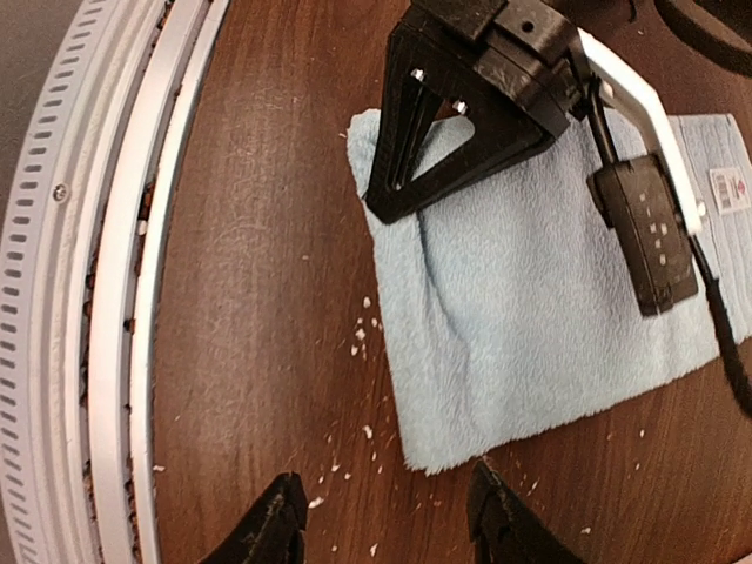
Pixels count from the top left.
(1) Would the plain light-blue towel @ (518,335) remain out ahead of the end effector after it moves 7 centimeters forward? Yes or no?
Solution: Yes.
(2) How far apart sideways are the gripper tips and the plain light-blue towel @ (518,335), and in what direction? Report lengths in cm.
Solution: 6.2 right
